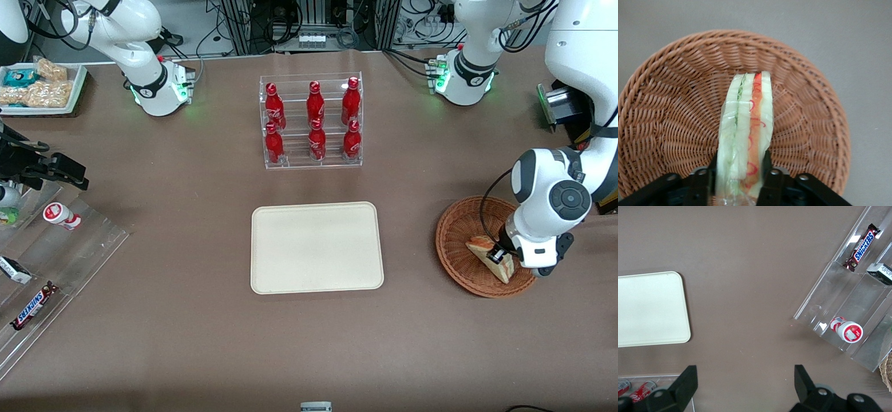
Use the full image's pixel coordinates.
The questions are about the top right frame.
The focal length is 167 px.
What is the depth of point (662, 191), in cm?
9.7
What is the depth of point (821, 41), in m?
0.233
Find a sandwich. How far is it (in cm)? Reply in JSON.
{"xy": [745, 133], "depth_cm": 14.6}
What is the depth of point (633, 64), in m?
0.248
